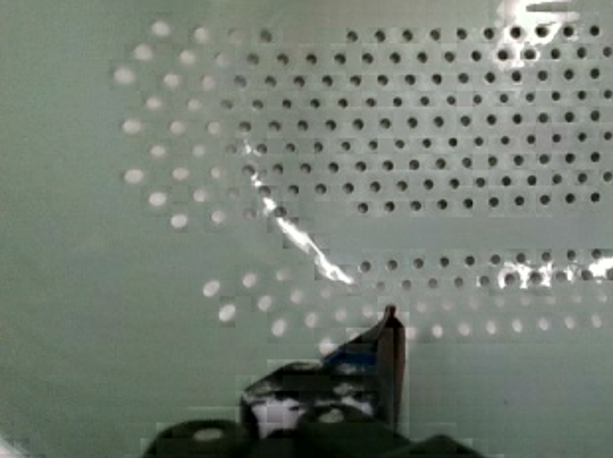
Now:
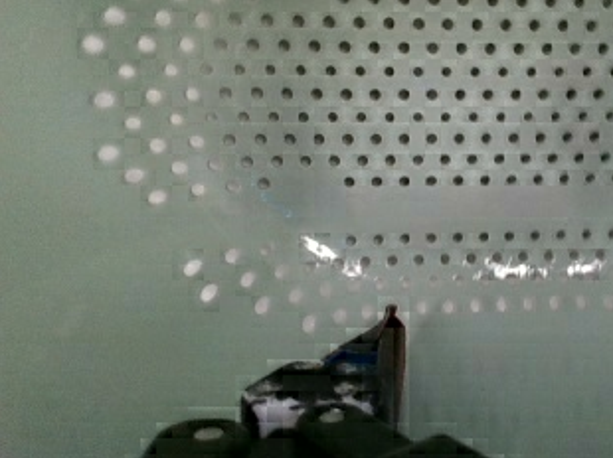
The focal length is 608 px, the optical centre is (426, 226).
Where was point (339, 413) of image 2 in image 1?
on the gripper
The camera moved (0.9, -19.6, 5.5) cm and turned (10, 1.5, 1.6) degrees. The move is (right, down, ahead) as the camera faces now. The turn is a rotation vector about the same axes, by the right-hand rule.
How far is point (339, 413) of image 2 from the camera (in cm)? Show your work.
Match in image 1: it moves with the camera, so can't triangulate
Estimated depth ≈ 10.3 cm
